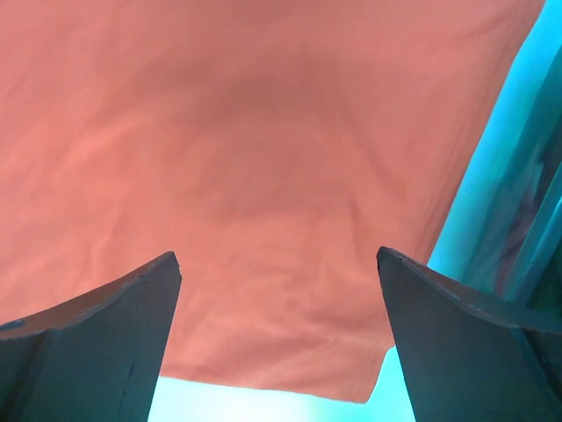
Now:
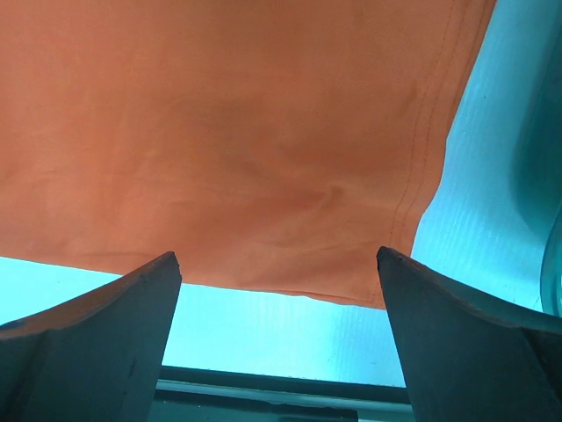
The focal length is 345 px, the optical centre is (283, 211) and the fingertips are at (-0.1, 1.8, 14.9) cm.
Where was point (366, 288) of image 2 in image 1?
[350, 391]
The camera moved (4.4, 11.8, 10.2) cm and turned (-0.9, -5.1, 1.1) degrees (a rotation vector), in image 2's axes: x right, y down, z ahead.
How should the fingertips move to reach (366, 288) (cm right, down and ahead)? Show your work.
Same point in image 1: (350, 391)
Lens distortion: small
With the camera's turn undone = (350, 391) rotated by (0.9, 5.1, -1.1) degrees = (385, 386)
Disparity in y = 386 - 288 = 98 px
Pixels from centre = 386 - 211 = 175 px
Depth = (focal length · move down - pixels from centre · move ahead) / disparity = (345 · 11.8 - 175 · 10.2) / 98 = (4071 - 1785) / 98 = 2286 / 98 = 23.3 cm
Right of the camera = (x - centre x) · depth / focal length = (366 - 283) · 23.3 / 345 = 5.6 cm
Down from the camera = (y - centre y) · depth / focal length = (288 - 211) · 23.3 / 345 = 5.2 cm
From the fingertips = (right, down, depth) - fingertips = (5.6, 5.2, 23.3) - (-0.1, 1.8, 14.9) = (5.7, 3.4, 8.4) cm
If I closed now, would that point be between the fingertips? no
